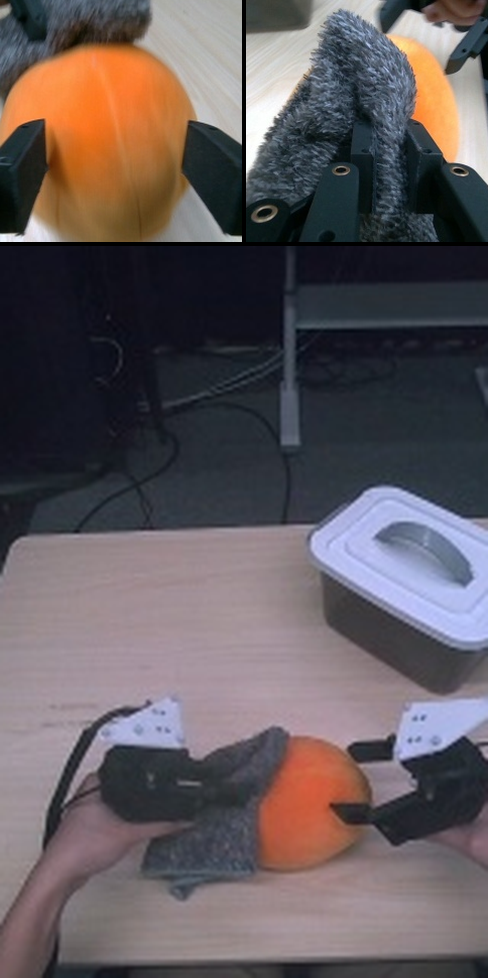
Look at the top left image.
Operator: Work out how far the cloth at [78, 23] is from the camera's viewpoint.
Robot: 13.5 cm
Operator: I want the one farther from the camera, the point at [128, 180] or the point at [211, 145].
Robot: the point at [128, 180]
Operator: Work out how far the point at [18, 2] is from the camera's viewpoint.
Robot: 14.0 cm
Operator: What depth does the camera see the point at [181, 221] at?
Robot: 18.1 cm
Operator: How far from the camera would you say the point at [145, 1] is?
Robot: 13.2 cm
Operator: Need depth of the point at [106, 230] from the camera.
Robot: 11.5 cm
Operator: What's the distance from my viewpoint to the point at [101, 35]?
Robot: 14.0 cm
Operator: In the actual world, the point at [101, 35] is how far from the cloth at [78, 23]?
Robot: 1.4 cm
